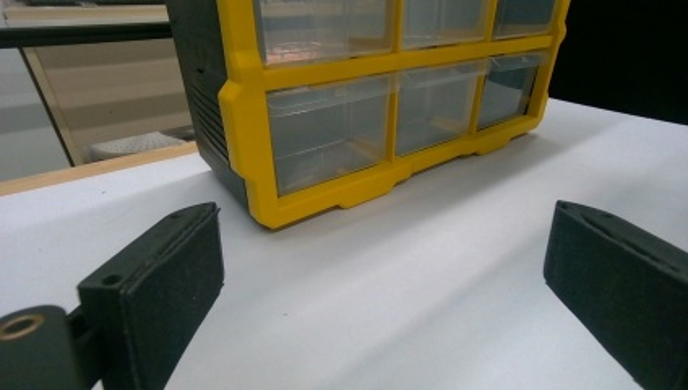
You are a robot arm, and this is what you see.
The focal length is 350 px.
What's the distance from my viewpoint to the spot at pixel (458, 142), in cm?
37.3 cm, roughly.
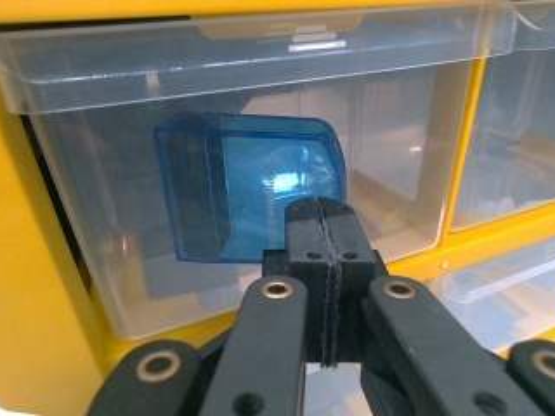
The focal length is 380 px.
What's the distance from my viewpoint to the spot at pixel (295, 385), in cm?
5.1 cm, roughly.
